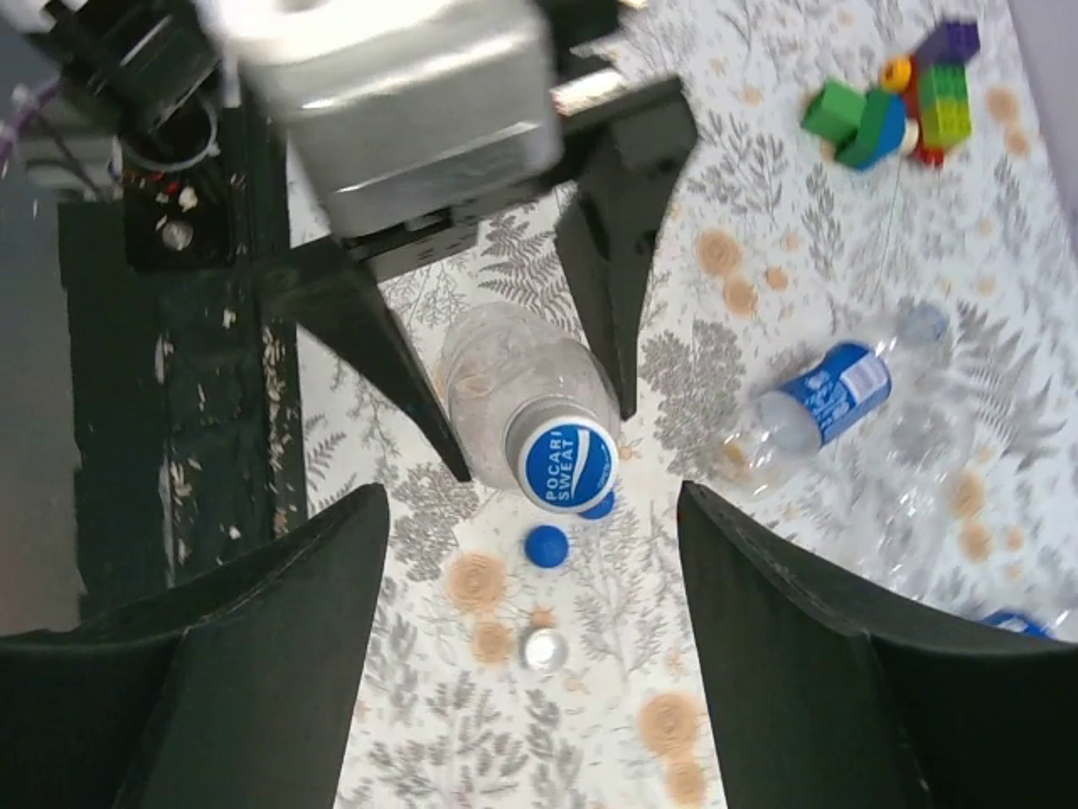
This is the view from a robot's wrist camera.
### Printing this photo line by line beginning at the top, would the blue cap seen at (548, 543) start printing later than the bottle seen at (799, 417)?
yes

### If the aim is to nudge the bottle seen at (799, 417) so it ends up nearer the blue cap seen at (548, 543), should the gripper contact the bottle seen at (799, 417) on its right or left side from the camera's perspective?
right

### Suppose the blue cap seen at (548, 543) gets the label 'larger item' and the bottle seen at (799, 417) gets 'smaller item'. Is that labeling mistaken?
yes

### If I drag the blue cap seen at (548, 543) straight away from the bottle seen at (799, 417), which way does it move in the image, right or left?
left

